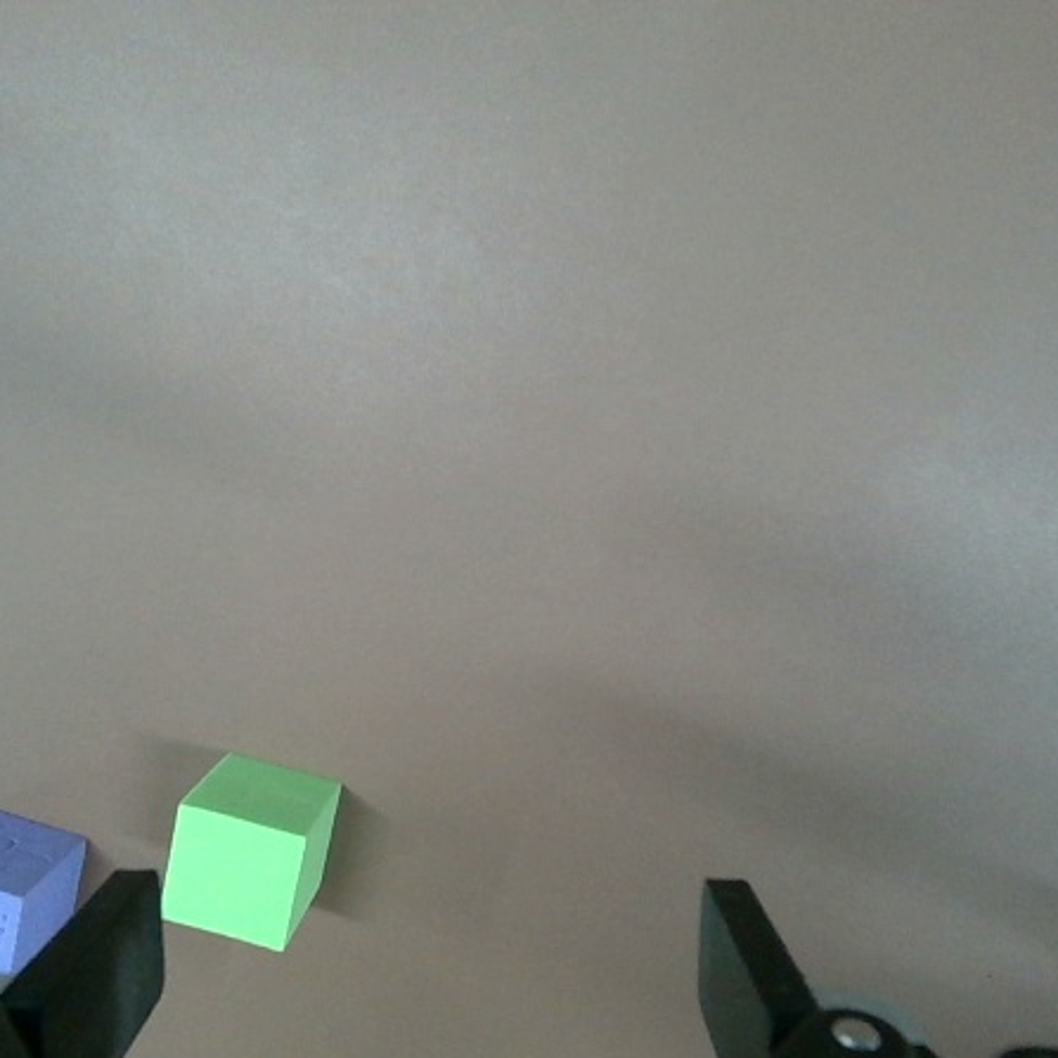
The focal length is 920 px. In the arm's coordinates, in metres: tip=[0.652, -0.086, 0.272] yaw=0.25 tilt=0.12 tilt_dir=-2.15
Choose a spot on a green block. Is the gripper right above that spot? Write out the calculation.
Green block: at (254, 827)
Spot straight below the gripper: (522, 609)
Offset right in the image ≈ -0.117 m
Offset up in the image ≈ -0.087 m
Image right, in the arm's axes = (cos(yaw), sin(yaw)) = (cos(0.25), sin(0.25)) = (0.969, 0.247)
Image up, in the arm's axes = (-sin(yaw), cos(yaw)) = (-0.247, 0.969)
Move = offset right × image right + offset up × image up = -0.117 × (0.969, 0.247) + (-0.087) × (-0.247, 0.969) = (-0.092, -0.113) m
Target = tip + move = (0.652, -0.086) + (-0.092, -0.113) = (0.560, -0.199) m
Distance to move = √((-0.092)² + (-0.113)²) = 0.146 m
Lined up (within 0.02 m)? 0.146 ≥ 0.02, so no
